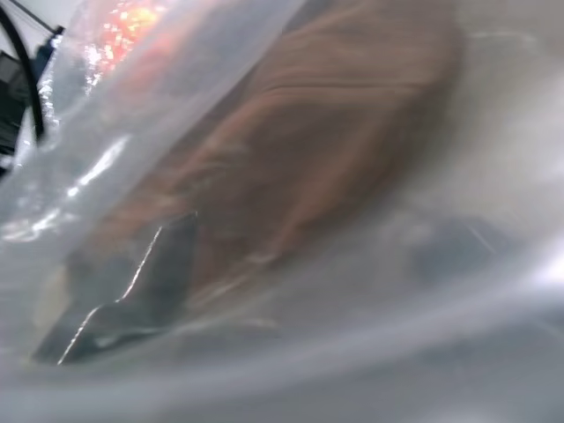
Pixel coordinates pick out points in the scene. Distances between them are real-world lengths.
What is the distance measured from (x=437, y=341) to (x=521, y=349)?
1.31 inches

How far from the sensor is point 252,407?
0.505 ft

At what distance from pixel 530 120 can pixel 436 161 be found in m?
0.058

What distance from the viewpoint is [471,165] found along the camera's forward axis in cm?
20.4

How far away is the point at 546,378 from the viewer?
0.138m

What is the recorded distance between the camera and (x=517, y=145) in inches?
7.85

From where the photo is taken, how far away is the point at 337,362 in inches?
6.50

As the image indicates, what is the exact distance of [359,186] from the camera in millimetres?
195

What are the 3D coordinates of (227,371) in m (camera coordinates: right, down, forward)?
(-0.024, 0.078, 0.169)

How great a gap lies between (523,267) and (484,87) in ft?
0.372

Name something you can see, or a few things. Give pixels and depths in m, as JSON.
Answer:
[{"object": "brown cap", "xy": [335, 150], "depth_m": 0.198}]

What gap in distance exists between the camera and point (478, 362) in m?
0.151

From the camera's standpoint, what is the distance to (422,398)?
147 millimetres

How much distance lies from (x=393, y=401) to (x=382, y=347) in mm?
24

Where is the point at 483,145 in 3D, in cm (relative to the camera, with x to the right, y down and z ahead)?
(12.3, -3.9, 20.6)
